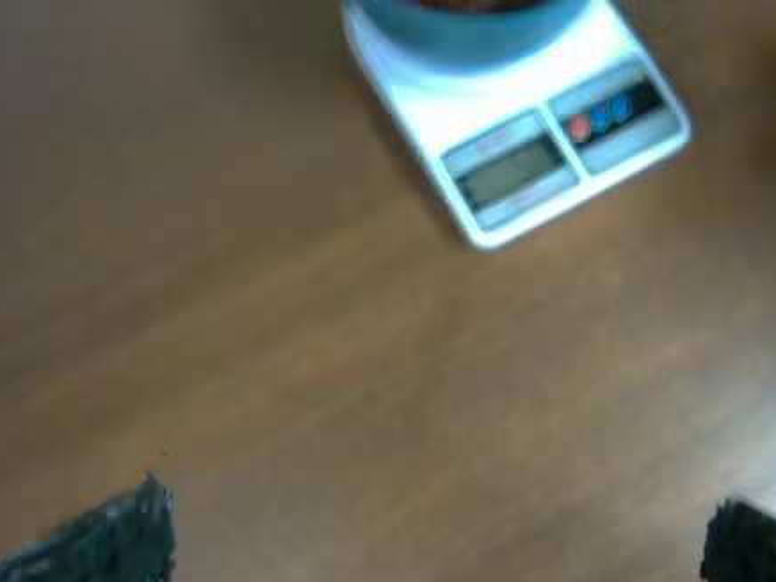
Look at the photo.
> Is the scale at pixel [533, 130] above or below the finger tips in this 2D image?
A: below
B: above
B: above
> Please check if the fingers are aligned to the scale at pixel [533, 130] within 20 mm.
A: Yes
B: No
B: No
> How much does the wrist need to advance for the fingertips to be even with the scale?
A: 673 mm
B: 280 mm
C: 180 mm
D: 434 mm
B: 280 mm
